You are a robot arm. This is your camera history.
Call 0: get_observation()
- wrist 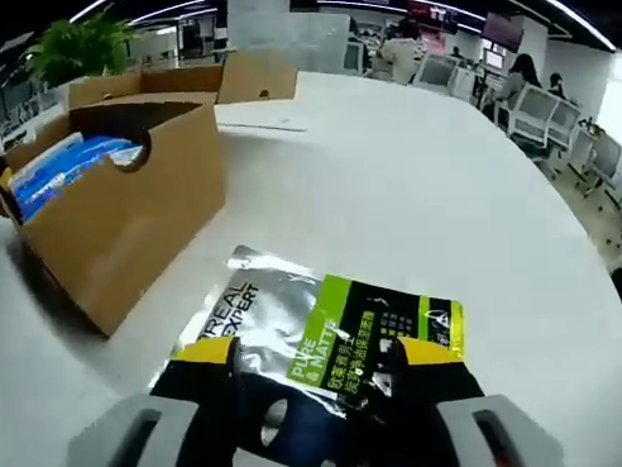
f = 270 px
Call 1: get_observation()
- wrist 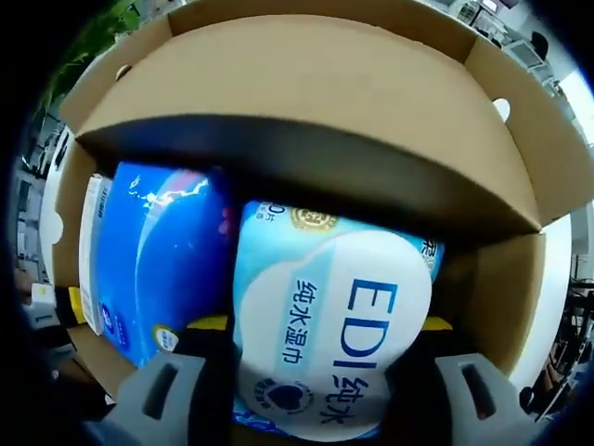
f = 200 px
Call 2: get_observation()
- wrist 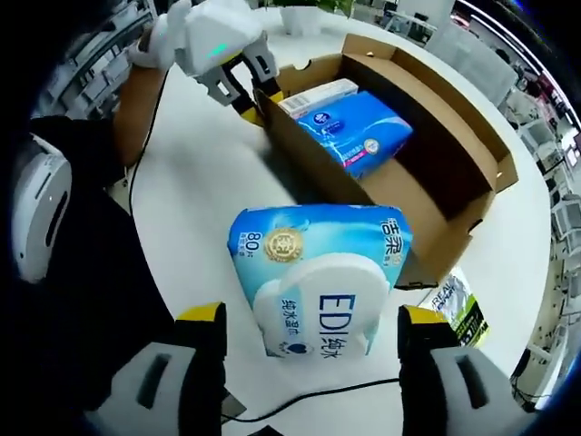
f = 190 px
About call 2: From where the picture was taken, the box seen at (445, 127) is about 6.3 inches away.
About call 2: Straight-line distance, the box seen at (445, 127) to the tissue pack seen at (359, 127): 4.3 inches.
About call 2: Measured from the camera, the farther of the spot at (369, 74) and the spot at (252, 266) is the spot at (369, 74).
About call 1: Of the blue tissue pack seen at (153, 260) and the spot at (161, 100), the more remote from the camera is the blue tissue pack seen at (153, 260).
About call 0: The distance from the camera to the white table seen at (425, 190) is 10.7 inches.
